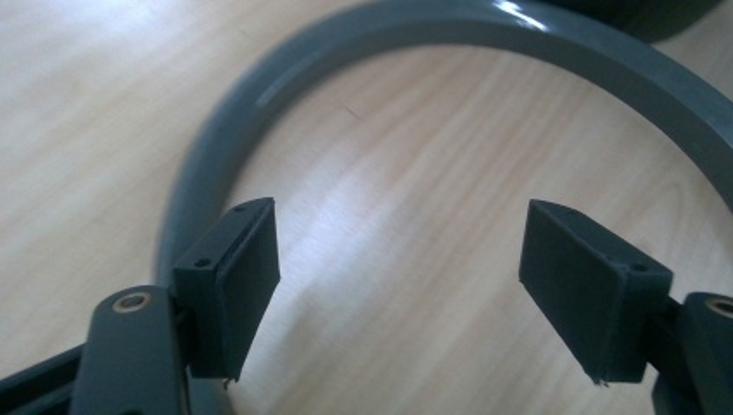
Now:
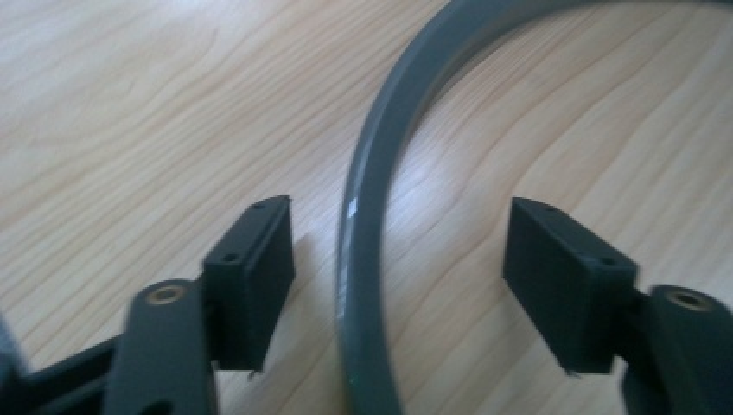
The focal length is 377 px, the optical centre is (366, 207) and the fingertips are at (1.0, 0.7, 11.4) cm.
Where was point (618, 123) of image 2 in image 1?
[411, 142]
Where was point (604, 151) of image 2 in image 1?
[399, 164]
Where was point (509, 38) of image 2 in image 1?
[328, 80]
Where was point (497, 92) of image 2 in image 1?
[316, 122]
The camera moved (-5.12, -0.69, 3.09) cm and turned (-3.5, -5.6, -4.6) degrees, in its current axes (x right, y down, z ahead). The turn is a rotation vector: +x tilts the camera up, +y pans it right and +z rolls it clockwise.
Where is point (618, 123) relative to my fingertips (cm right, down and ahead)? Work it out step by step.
Match in image 1: (411, 142)
Lens distortion: small
Corrected for the turn = (411, 142) rotated by (3.5, 5.6, 4.6) degrees = (456, 122)
Disparity in x = 456 - 618 = -162 px
Pixels from centre = 456 - 366 = 90 px
Depth = (focal length * move right - pixels from centre * move ahead) / disparity = (377 * (-5.12) - 90 * 3.09) / (-162) = (-1930.24 - 278.1) / (-162) = -2208.34 / (-162) = 13.6 cm
Right of the camera = (x - centre x) * depth / focal length = (618 - 366) * 13.6 / 377 = 9.1 cm
Down from the camera = (y - centre y) * depth / focal length = (123 - 207) * 13.6 / 377 = -3.0 cm
Offset = (right, down, depth) - fingertips = (9.1, -3.0, 13.6) - (1.0, 0.7, 11.4) = (8.1, -3.7, 2.2) cm
Is that point where the fingertips would close? no
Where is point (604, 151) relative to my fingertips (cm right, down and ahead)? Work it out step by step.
Match in image 1: (399, 164)
Lens distortion: small
Corrected for the turn = (399, 164) rotated by (3.5, 5.6, 4.6) degrees = (441, 144)
Disparity in x = 441 - 604 = -163 px
Pixels from centre = 441 - 366 = 75 px
Depth = (focal length * move right - pixels from centre * move ahead) / disparity = (377 * (-5.12) - 75 * 3.09) / (-163) = (-1930.24 - 231.75) / (-163) = -2161.99 / (-163) = 13.3 cm
Right of the camera = (x - centre x) * depth / focal length = (604 - 366) * 13.3 / 377 = 8.4 cm
Down from the camera = (y - centre y) * depth / focal length = (151 - 207) * 13.3 / 377 = -2.0 cm
Offset = (right, down, depth) - fingertips = (8.4, -2.0, 13.3) - (1.0, 0.7, 11.4) = (7.4, -2.7, 1.9) cm
Is that point where the fingertips would close? no
